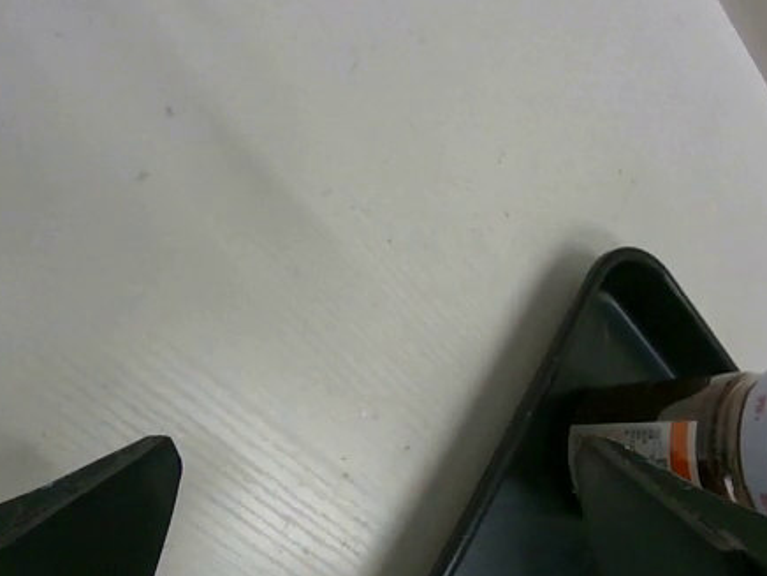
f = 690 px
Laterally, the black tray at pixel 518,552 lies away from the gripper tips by 5.5 cm to the right.
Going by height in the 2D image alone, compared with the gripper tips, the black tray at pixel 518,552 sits lower.
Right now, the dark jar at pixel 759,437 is 15.2 cm from the gripper tips.
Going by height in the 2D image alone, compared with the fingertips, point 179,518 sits lower.
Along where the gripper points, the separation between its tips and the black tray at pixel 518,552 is 4.2 cm.
